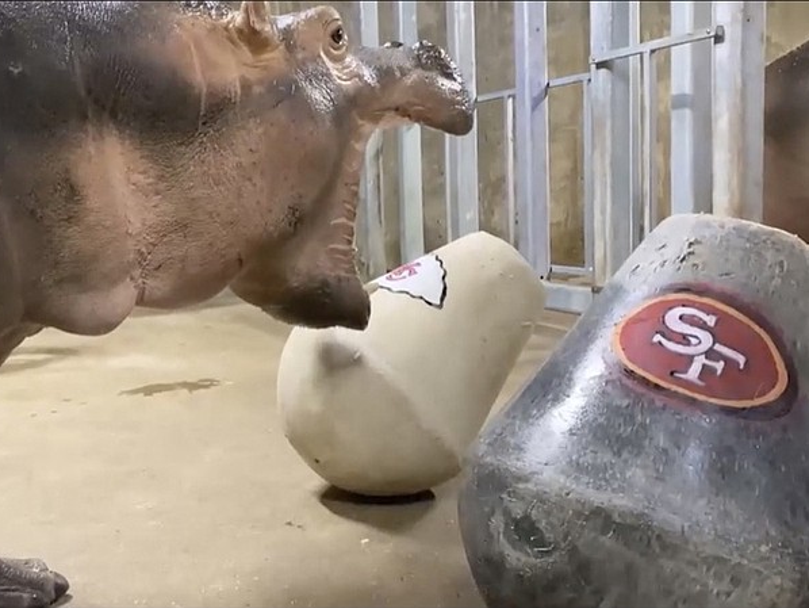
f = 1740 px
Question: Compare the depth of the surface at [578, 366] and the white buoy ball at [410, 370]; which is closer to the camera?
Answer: The surface at [578, 366].

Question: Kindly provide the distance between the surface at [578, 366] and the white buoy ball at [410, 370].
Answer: ~2.7 feet.

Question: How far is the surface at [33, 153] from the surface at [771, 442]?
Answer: ~4.4 feet.

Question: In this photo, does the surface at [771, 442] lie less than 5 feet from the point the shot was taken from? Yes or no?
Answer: No.

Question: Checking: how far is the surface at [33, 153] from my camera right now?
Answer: ~9.5 feet.

